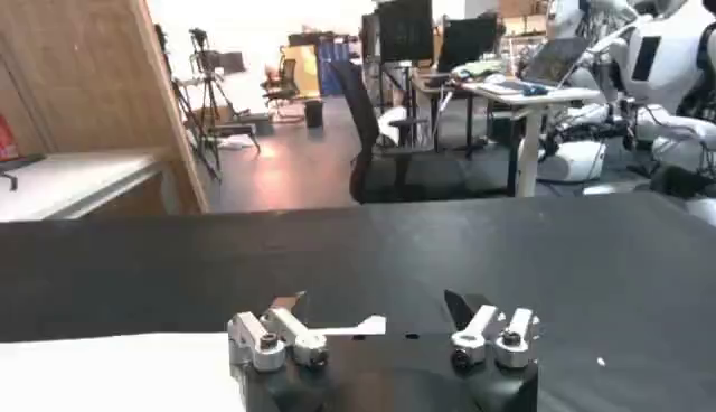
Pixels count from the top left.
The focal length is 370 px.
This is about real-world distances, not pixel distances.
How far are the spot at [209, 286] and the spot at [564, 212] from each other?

51.7 cm

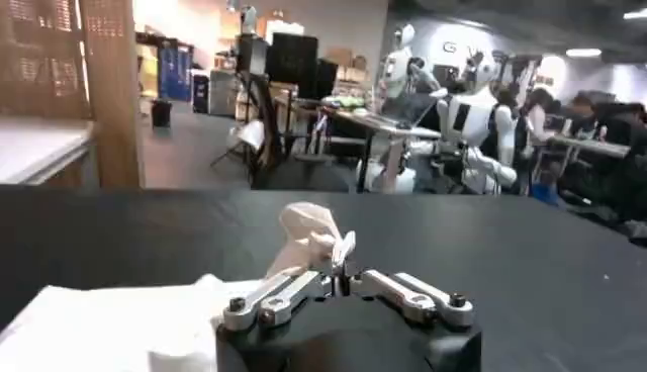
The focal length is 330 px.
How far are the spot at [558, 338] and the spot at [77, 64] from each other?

140.9 cm

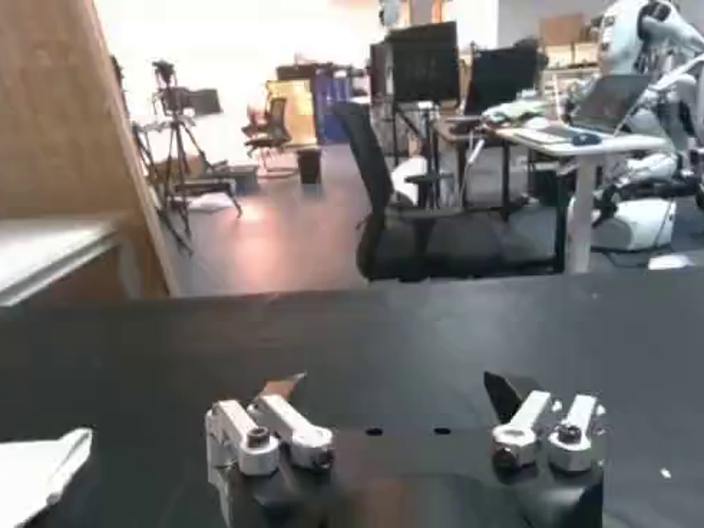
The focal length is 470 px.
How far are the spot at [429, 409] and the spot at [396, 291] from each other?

24.4 cm

